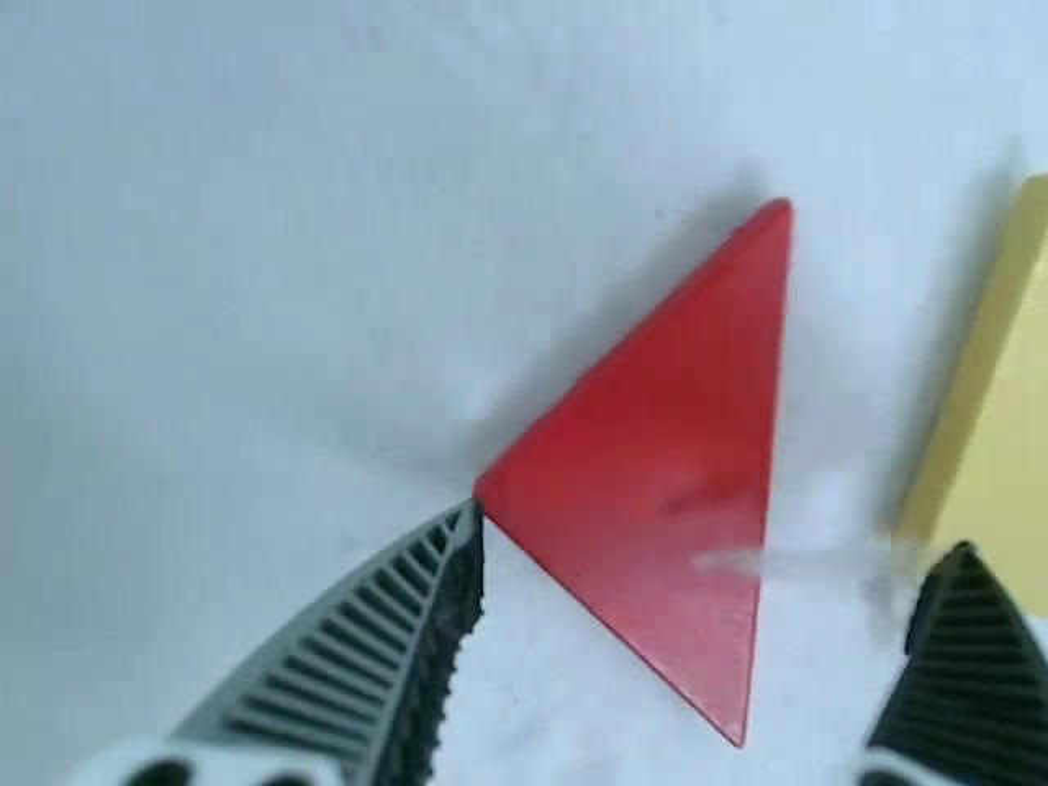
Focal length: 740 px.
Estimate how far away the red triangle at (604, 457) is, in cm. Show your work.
Real size ≈ 4.2 cm
Edges: (507, 448), (770, 474)
Size in pixels = √((770 - 507)² + (474 - 448)²) = 264 px
Depth = focal length × real size / size in pixels = 740 × 4.2 / 264 = 11.8 cm
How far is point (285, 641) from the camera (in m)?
0.093
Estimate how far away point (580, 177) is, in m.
0.107
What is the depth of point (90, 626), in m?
0.130
